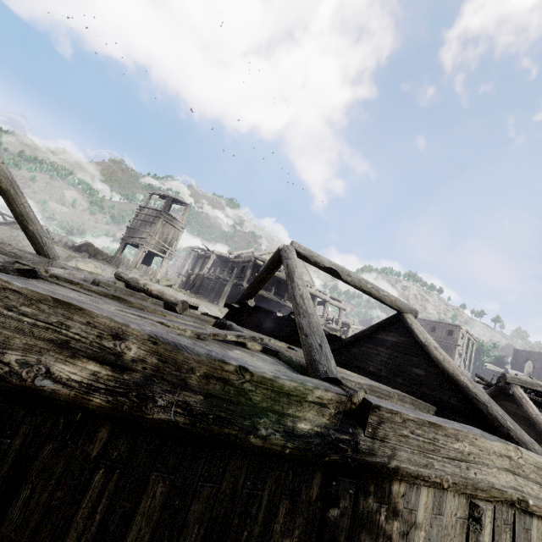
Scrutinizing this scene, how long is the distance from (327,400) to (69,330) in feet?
9.31

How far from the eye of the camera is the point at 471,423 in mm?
6105

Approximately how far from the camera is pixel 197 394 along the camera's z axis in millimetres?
2768

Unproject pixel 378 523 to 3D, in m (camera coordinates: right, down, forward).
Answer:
(1.31, 3.07, 3.29)

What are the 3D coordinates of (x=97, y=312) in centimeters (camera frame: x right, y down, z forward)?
(-166, 40, 259)

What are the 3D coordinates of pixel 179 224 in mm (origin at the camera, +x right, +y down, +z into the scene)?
(-9548, -4841, 28422)

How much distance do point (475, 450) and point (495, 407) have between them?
261cm

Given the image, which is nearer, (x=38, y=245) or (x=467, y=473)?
(x=467, y=473)

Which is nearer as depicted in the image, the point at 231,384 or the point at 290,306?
the point at 231,384

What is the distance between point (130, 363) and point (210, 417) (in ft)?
3.11

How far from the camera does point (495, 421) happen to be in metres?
5.57

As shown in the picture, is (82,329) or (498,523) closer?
(82,329)

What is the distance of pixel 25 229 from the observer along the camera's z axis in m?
7.53

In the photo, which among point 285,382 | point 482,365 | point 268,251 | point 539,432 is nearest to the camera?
point 285,382

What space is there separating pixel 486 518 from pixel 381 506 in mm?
1695

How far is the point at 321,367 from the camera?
156 inches

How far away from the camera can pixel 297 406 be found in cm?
312

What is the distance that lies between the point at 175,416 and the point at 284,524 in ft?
5.71

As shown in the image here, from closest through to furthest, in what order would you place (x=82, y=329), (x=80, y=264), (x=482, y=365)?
(x=82, y=329) < (x=80, y=264) < (x=482, y=365)

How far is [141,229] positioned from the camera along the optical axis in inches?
1030

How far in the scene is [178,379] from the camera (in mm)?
2746

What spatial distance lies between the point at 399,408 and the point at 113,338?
146 inches

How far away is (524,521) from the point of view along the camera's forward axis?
13.6 ft
